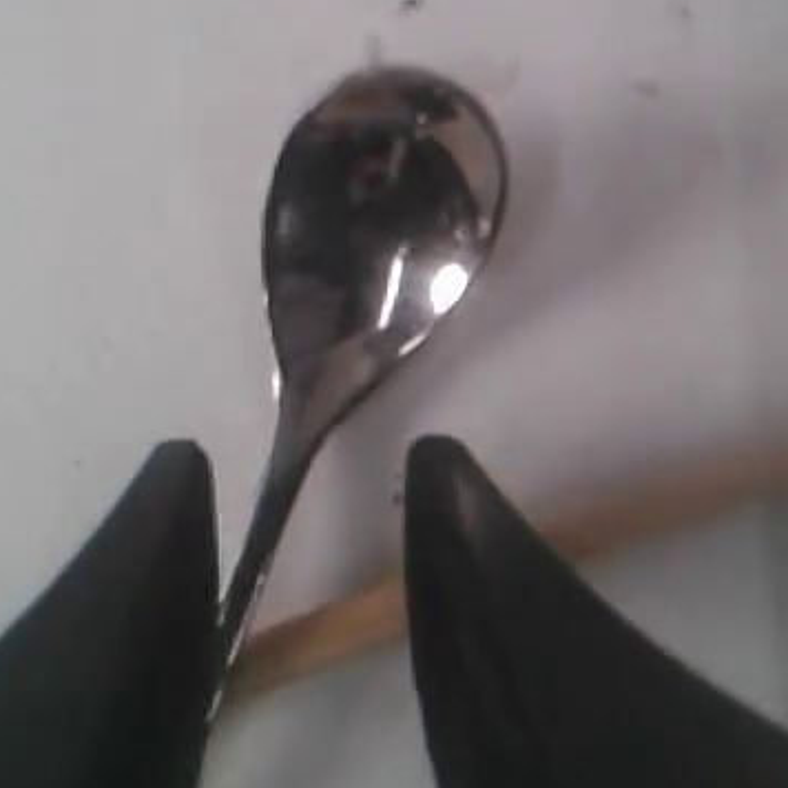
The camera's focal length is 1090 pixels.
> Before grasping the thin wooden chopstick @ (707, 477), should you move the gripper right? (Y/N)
Y
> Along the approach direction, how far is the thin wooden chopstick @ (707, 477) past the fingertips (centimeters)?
3.1cm
